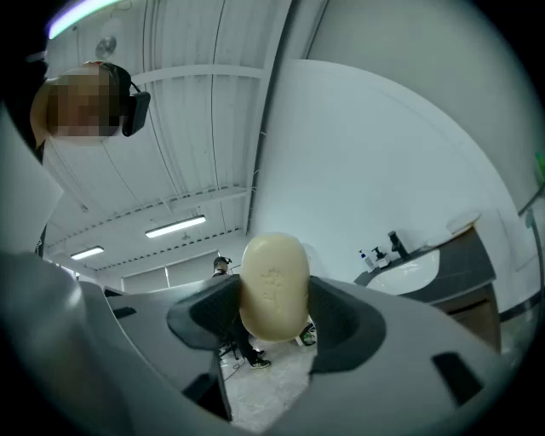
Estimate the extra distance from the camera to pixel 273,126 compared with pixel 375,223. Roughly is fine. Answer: 72 cm
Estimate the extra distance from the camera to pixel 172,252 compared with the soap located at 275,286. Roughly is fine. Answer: 309 cm
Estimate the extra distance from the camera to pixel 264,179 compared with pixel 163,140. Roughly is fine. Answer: 86 cm
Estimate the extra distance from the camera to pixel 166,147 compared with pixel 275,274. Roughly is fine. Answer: 120 cm
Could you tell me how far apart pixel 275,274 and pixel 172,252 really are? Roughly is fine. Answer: 444 cm
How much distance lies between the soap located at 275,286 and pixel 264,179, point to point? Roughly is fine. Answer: 207 cm
